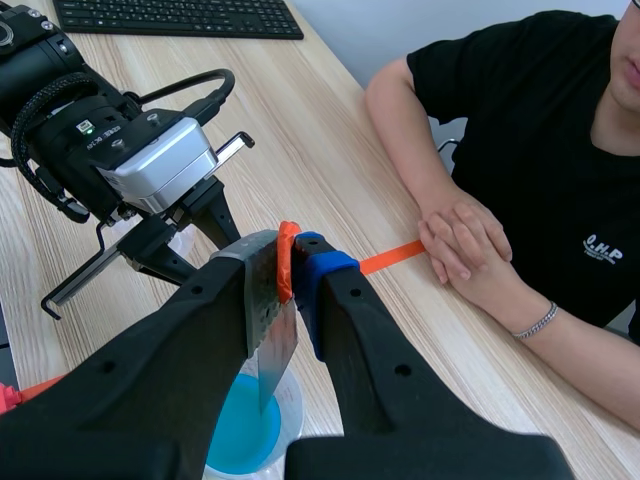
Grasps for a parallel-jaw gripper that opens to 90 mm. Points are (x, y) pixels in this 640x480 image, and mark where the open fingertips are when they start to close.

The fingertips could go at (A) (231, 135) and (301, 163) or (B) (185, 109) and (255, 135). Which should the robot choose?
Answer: B

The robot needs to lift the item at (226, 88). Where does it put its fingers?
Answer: [[202, 110], [244, 126]]

